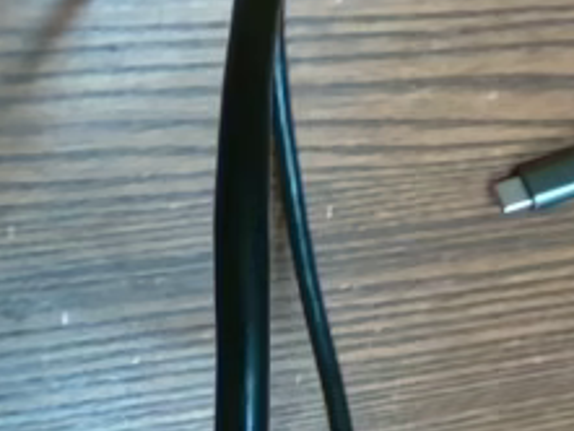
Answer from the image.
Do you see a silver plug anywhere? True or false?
True
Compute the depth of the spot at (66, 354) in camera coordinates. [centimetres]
18.5
